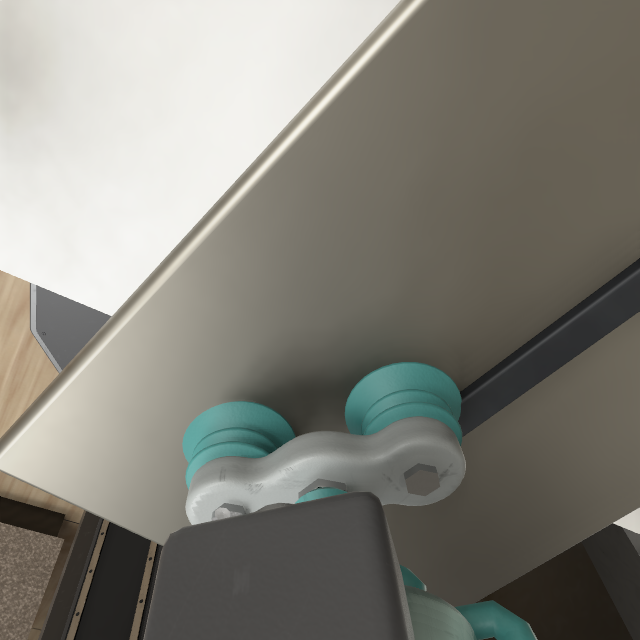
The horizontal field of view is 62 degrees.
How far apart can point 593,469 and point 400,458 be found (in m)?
0.09

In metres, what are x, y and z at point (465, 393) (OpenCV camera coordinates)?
(0.041, 0.021, 0.149)

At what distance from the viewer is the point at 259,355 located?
13.9 centimetres

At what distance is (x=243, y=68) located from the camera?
10.12 inches

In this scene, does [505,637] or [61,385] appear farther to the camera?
[61,385]

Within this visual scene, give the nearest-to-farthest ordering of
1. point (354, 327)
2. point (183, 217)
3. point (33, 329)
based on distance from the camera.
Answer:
point (354, 327), point (183, 217), point (33, 329)

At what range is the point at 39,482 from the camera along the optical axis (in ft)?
0.51

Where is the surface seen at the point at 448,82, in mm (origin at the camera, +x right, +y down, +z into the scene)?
(26, -48, 107)

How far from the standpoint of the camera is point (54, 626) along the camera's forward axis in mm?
702

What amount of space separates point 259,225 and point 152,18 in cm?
18.1

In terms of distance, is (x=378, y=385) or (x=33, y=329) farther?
(x=33, y=329)

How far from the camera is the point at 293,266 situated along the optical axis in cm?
12.6

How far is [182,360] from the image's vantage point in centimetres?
13.7

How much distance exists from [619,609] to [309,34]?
0.99 m

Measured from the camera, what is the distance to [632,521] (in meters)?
0.48

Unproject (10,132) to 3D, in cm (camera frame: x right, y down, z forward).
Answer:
(-15.4, -9.4, 26.6)

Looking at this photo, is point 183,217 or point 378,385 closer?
point 378,385

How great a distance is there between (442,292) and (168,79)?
19.5cm

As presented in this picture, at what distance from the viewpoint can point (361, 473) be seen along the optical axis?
0.13 meters

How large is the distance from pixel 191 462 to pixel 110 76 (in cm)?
20.4

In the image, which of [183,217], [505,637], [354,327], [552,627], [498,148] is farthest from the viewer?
[552,627]

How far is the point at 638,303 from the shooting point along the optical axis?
136 millimetres

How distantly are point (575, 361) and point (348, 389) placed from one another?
64 millimetres
